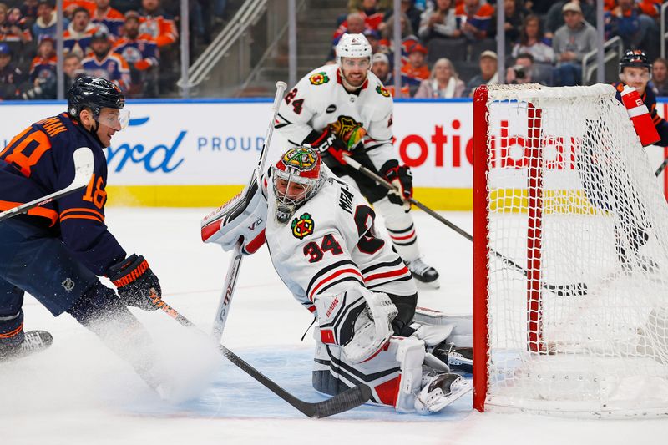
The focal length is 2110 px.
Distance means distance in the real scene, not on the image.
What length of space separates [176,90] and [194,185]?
81 cm

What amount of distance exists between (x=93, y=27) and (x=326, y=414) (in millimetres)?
10600

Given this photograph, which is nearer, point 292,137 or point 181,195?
point 292,137

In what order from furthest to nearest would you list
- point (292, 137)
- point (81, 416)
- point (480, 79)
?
1. point (480, 79)
2. point (292, 137)
3. point (81, 416)

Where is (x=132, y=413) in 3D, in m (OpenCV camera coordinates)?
(-0.58, 0.55, 6.04)

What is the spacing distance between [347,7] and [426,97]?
1.22m

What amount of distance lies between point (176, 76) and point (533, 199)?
977 centimetres

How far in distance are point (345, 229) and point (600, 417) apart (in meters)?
0.91

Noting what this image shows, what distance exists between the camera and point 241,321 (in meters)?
8.60

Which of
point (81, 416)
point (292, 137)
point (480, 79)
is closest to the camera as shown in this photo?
point (81, 416)

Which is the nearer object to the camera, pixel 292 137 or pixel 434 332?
pixel 434 332

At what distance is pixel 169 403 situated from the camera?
20.4ft

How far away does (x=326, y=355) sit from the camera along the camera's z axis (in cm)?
631

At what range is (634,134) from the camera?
6.74 metres

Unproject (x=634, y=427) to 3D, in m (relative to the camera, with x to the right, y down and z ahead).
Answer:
(0.80, 0.55, 5.63)

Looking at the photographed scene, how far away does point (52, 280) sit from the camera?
6.24 m

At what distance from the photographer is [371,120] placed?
10.0m

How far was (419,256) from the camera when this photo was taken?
10.3m

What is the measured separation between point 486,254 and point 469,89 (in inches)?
355

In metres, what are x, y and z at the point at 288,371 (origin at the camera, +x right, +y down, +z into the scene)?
(-0.15, 0.49, 6.96)

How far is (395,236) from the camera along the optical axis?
406 inches

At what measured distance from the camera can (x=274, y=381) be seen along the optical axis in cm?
677

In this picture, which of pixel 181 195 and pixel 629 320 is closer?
pixel 629 320
